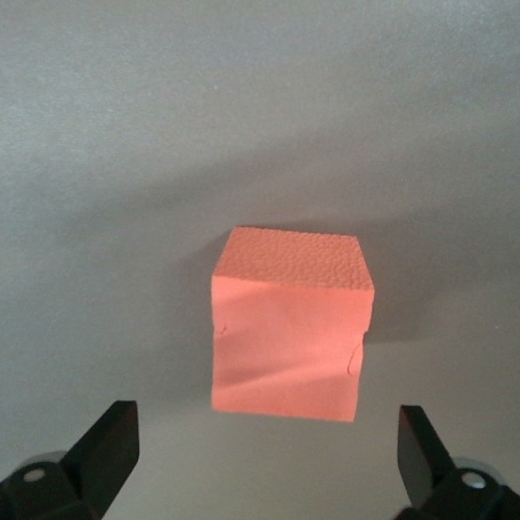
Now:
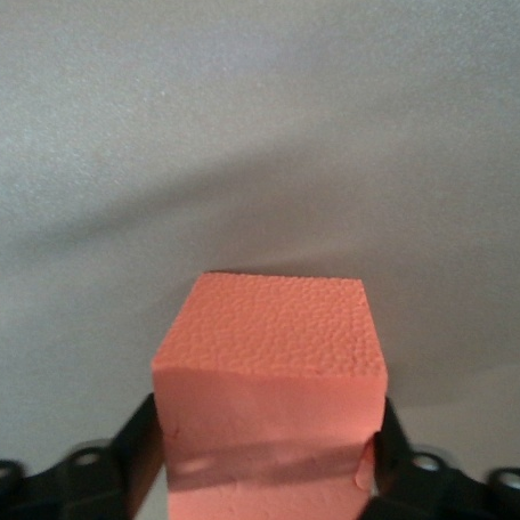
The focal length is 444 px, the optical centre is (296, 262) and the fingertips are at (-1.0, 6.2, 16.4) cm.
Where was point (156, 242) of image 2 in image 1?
[198, 204]
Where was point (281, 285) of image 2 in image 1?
[296, 237]
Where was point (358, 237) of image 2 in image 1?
[355, 204]
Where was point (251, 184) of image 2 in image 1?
[275, 163]
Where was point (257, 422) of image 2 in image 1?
[282, 321]
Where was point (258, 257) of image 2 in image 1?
[278, 216]
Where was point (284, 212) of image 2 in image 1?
[300, 183]
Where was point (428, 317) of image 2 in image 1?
[405, 268]
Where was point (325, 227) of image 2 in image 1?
[331, 195]
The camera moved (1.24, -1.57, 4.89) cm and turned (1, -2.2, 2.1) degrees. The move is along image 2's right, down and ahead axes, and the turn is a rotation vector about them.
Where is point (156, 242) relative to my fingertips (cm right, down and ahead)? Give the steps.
In image 1: (198, 204)
Lens distortion: small
Corrected for the turn = (198, 204) rotated by (-1, 2.2, -2.1) degrees = (214, 216)
Disparity in x = 214 - 156 = 58 px
Pixels from centre = 214 - 296 = -82 px
Depth = (focal length * move right - pixels from centre * move ahead) / disparity = (444 * 1.24 - (-82) * 4.89) / 58 = (550.56 - (-400.98)) / 58 = 951.54 / 58 = 16.4 cm
Right of the camera = (x - centre x) * depth / focal length = (156 - 296) * 16.4 / 444 = -5.2 cm
Down from the camera = (y - centre y) * depth / focal length = (242 - 262) * 16.4 / 444 = -0.7 cm
From the fingertips = (right, down, depth) - fingertips = (-5.2, -0.7, 16.4) - (-1.0, 6.2, 16.4) = (-4.2, -6.9, 0.0) cm
Between the fingers? no
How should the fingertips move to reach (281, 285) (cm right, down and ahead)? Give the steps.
In image 1: (296, 237)
Lens distortion: small
Corrected for the turn = (296, 237) rotated by (-1, 2.2, -2.1) degrees = (312, 244)
Disparity in y = 244 - 285 = -41 px
Pixels from centre = 244 - 262 = -18 px
Depth = (focal length * move down - pixels from centre * move ahead) / disparity = (444 * (-1.57) - (-18) * 4.89) / (-41) = (-697.08 - (-88.02)) / (-41) = -609.06 / (-41) = 14.9 cm
Right of the camera = (x - centre x) * depth / focal length = (281 - 296) * 14.9 / 444 = -0.5 cm
Down from the camera = (y - centre y) * depth / focal length = (285 - 262) * 14.9 / 444 = 0.8 cm
From the fingertips = (right, down, depth) - fingertips = (-0.5, 0.8, 14.9) - (-1.0, 6.2, 16.4) = (0.5, -5.4, -1.5) cm
Between the fingers? no
